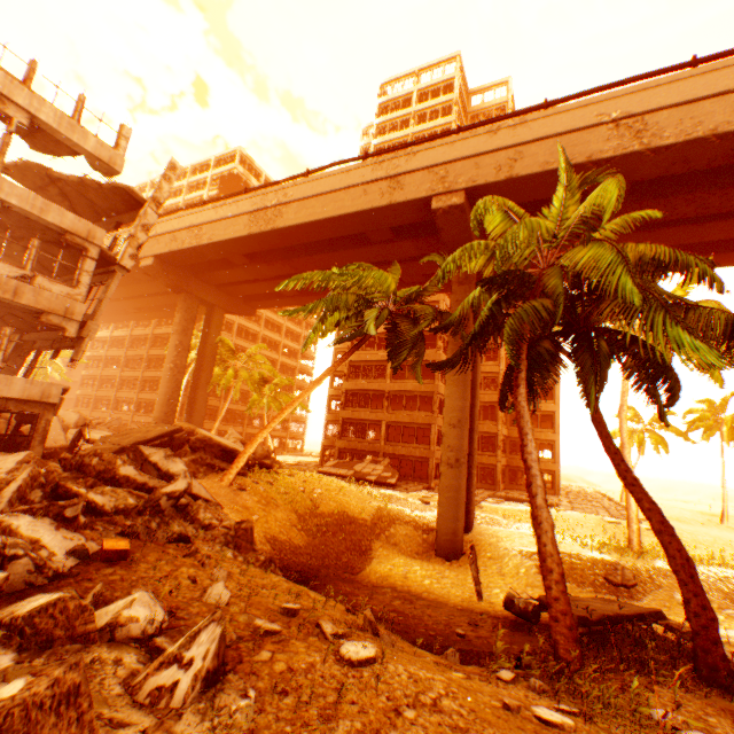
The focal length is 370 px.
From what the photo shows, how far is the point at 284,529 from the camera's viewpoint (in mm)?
14773

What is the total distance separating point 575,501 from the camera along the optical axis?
32.6 meters

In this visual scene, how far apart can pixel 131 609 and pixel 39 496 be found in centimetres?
391

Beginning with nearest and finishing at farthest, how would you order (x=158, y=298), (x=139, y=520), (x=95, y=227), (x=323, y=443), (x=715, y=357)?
1. (x=715, y=357)
2. (x=139, y=520)
3. (x=95, y=227)
4. (x=158, y=298)
5. (x=323, y=443)

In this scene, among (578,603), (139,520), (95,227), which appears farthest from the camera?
(95,227)

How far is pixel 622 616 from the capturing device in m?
10.4

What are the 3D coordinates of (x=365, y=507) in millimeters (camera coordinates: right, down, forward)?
(-98, 7997, 20891)

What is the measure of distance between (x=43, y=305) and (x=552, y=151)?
20.8 metres

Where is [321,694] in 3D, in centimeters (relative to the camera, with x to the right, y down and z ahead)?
(-48, 349, 391)

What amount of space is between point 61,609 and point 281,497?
1348cm

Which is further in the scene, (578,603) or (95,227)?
(95,227)

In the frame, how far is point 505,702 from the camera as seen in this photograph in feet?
14.2

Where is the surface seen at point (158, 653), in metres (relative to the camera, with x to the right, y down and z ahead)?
(-2.39, 3.29, 4.22)

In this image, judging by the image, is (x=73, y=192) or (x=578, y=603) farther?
(x=73, y=192)

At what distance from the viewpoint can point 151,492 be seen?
9.44 metres

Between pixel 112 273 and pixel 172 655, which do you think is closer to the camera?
pixel 172 655

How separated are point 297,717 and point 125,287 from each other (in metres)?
41.7

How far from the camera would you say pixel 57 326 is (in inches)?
506

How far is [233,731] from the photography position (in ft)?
10.8

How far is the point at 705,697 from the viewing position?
19.3 feet

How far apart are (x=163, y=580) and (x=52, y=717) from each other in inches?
145

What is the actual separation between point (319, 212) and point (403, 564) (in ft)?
62.9

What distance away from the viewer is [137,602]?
4.74 metres
